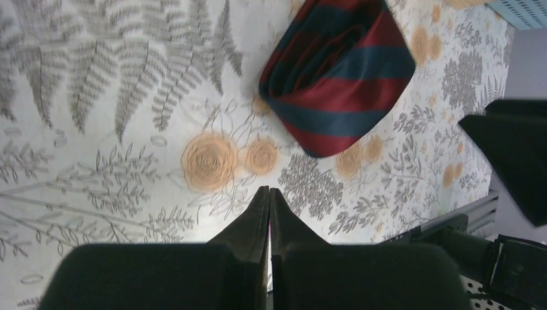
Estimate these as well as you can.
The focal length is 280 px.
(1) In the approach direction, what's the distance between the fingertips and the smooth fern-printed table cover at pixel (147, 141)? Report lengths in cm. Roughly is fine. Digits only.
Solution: 3
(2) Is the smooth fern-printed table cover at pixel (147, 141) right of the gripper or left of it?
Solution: left
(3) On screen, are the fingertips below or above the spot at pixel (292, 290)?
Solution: above
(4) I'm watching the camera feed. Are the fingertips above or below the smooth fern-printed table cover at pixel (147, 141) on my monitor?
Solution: below
